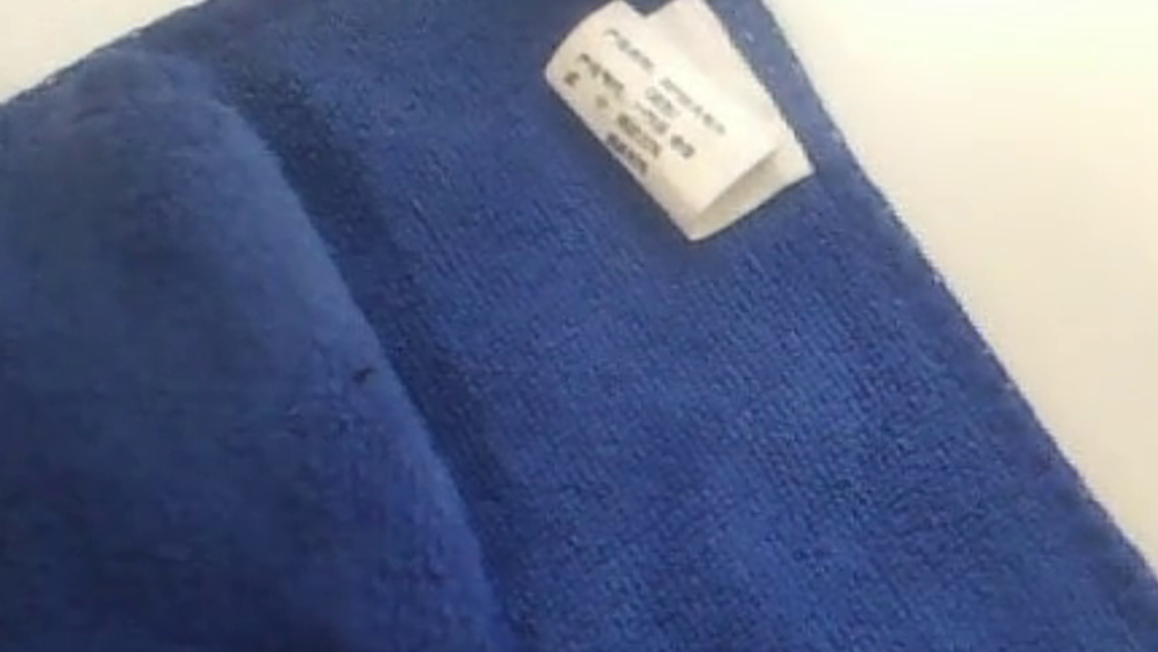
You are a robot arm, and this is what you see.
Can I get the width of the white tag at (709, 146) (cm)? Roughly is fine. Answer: Approximately 2 cm.
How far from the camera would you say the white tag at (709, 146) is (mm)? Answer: That's 138 mm.
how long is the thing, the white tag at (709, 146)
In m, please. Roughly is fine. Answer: About 0.03 m, I think.
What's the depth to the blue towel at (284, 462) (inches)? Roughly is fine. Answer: Depth: 5 in.
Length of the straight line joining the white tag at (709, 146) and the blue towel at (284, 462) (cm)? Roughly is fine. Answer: roughly 5 cm
